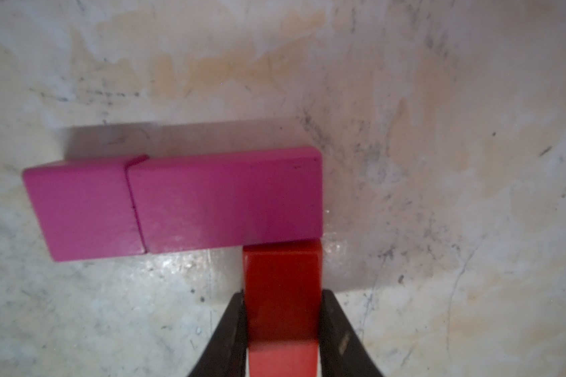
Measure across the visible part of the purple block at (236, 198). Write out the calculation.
Physical size ≈ 6.1 cm
Edges: (136, 207), (321, 191)
Size in the image = √((321 - 136)² + (207 - 191)²) = 186 px
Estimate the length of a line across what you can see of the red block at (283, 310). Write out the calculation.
Physical size ≈ 2.7 cm
Edges: (247, 312), (318, 310)
Size in the image = √((318 - 247)² + (312 - 310)²) = 71 px
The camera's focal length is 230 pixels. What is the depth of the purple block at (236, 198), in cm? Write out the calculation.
Depth = focal length · physical size / size in the image = 230 · 6.1 / 186 = 7.5 cm
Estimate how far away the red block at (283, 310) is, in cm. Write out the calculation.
Depth = focal length · physical size / size in the image = 230 · 2.7 / 71 = 8.7 cm
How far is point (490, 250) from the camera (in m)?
0.11
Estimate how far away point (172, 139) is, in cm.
8.3
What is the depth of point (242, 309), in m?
0.08
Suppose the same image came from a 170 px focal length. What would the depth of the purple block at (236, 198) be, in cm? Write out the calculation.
Depth = focal length · physical size / size in the image = 170 · 6.1 / 186 = 5.6 cm
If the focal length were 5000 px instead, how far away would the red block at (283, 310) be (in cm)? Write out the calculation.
Depth = focal length · physical size / size in the image = 5000 · 2.7 / 71 = 190.1 cm
